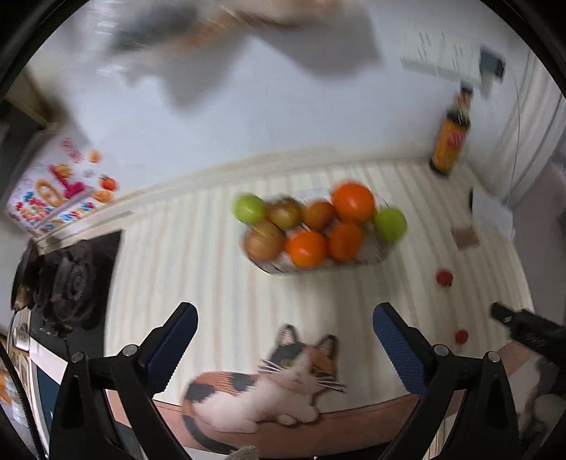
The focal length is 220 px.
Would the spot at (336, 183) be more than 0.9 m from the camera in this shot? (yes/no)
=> no
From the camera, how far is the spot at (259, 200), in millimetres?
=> 363 mm
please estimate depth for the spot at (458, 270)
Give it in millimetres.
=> 306 mm
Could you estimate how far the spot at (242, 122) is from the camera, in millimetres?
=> 374 mm
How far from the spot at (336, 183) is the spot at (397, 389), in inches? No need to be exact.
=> 16 in
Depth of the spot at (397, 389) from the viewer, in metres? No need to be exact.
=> 0.23 m
